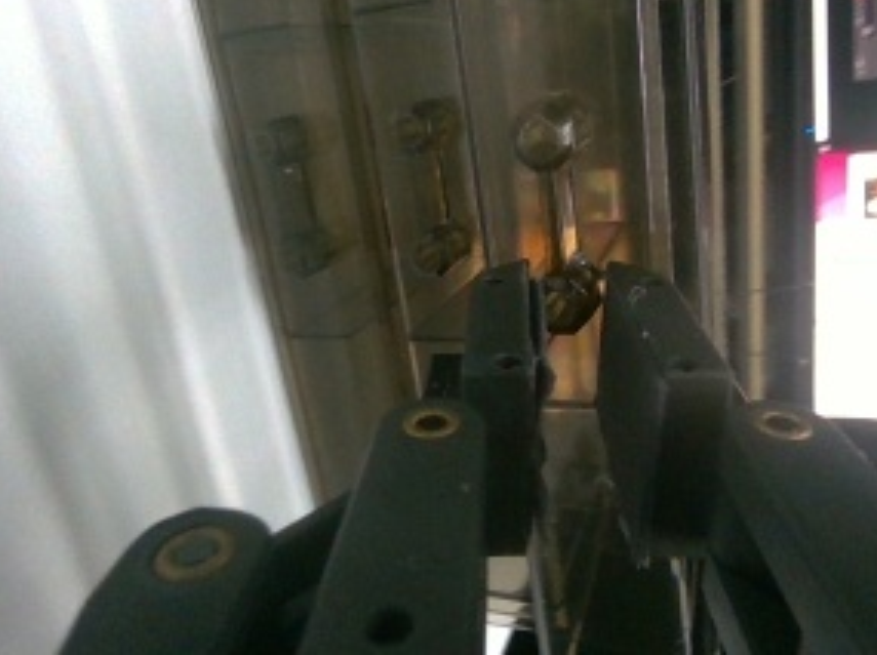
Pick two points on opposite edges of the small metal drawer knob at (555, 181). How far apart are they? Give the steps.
True size ~ 3.9 cm
Edge pixels: (551, 93), (564, 333)
Size in pixels = sqrt((564 - 551)**2 + (333 - 93)**2) = 240 px
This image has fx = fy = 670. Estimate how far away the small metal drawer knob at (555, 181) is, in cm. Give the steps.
Distance = focal length * true size / size in pixels = 670 * 3.9 / 240 = 10.9 cm
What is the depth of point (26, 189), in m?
0.113
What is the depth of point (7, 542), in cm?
11.0
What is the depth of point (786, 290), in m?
1.511
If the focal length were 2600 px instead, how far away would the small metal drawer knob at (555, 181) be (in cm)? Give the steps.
Distance = focal length * true size / size in pixels = 2600 * 3.9 / 240 = 42.2 cm
